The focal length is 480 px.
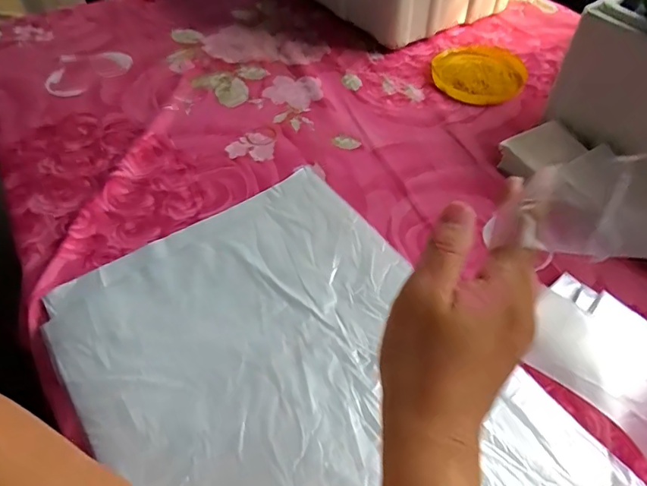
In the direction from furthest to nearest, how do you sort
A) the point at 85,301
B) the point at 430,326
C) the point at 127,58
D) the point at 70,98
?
1. the point at 127,58
2. the point at 70,98
3. the point at 85,301
4. the point at 430,326

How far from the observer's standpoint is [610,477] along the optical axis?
34.7cm

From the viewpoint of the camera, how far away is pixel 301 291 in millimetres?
456

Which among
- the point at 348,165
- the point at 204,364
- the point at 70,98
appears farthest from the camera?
the point at 70,98

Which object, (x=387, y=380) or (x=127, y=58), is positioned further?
(x=127, y=58)

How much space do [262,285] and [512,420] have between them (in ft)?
0.80

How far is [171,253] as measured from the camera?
481 mm

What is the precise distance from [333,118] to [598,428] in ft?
1.45

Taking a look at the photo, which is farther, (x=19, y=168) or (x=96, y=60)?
(x=96, y=60)

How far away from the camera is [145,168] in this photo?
0.58 metres

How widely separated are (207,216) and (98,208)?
0.12 meters

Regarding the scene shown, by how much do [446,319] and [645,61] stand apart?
17.40 inches

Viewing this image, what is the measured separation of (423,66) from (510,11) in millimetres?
239

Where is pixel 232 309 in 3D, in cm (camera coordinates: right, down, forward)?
(-8.4, 6.1, 43.9)

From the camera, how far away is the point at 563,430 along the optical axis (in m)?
0.37

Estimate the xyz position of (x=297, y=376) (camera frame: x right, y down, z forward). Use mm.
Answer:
(-22, 112, 403)

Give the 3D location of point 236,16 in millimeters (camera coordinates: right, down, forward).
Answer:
(-142, -368, 776)

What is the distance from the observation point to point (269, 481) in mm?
348

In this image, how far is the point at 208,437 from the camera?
371 millimetres

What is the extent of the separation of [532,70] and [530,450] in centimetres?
55.4

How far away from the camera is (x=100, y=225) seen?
522mm

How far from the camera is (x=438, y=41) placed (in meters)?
0.74
